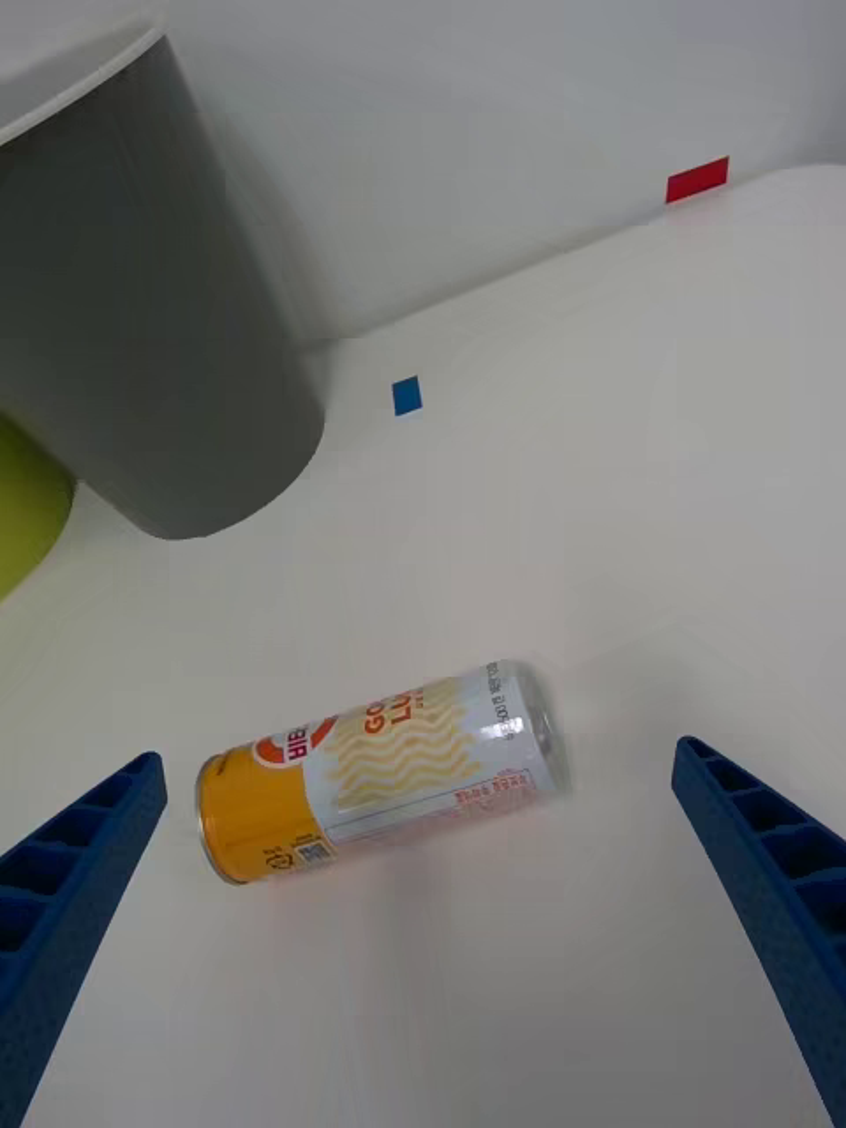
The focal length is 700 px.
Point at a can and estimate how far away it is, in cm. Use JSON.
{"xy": [385, 767], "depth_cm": 24.6}
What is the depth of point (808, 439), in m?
0.335
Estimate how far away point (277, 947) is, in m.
0.267
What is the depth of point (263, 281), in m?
0.404
